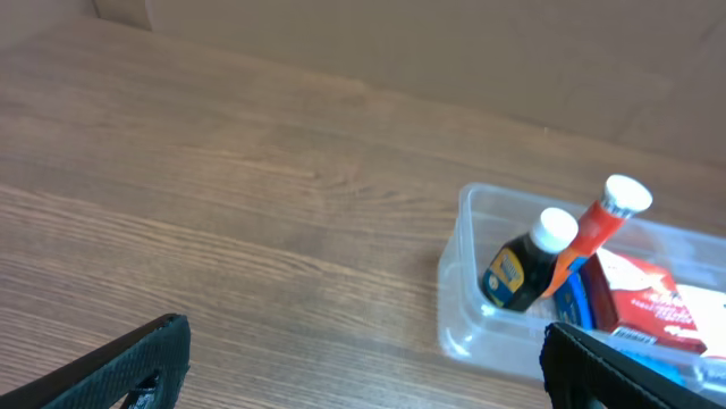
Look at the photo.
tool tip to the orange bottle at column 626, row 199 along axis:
0.186 m
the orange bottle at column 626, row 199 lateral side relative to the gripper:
Right
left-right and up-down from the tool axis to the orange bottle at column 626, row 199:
Right 0.203 m, then down 0.048 m
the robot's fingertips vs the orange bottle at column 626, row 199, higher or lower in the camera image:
Lower
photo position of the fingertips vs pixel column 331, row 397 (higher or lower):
Higher
